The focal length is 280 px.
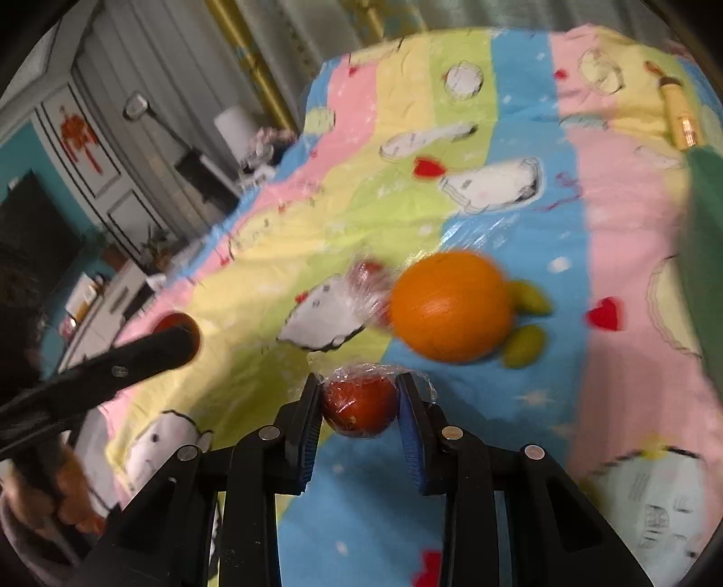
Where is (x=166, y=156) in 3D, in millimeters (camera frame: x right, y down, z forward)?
(-1273, -1010, 1313)

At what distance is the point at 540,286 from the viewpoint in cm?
15.2

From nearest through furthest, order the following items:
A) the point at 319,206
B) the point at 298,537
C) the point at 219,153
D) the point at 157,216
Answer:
the point at 298,537, the point at 319,206, the point at 219,153, the point at 157,216

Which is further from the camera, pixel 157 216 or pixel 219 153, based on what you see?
pixel 157 216

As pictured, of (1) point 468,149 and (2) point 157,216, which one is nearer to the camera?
(1) point 468,149

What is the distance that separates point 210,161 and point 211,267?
1.122 meters

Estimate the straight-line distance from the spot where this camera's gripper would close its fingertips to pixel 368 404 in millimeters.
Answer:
26

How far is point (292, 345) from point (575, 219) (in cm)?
24.1

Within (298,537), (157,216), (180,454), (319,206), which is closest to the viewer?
(180,454)

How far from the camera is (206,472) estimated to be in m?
0.060

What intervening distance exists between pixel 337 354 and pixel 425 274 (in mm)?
84

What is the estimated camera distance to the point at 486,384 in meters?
0.129

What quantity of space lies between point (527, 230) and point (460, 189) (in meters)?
0.090

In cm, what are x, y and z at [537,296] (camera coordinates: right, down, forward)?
(10.2, -0.7, 13.6)

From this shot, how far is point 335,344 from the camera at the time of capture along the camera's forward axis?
18.8cm

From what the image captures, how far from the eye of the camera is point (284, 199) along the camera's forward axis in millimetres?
411

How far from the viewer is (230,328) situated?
24.6 cm

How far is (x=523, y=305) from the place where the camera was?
141 mm

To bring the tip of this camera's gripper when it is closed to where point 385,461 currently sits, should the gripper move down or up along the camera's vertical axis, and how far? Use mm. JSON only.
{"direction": "down", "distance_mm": 38}

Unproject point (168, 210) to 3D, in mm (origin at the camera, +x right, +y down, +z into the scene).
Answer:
(-1528, -793, 1747)

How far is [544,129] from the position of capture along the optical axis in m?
0.301

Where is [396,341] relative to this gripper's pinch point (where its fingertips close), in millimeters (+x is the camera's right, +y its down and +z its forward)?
(22, -16, 43)

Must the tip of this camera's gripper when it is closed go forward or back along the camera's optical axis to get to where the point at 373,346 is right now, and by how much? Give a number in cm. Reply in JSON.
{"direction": "forward", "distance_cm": 4.8}

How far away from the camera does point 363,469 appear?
121 mm

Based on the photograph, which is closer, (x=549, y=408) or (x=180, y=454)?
(x=180, y=454)

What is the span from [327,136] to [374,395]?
60.4 centimetres

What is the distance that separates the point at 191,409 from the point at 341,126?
599mm
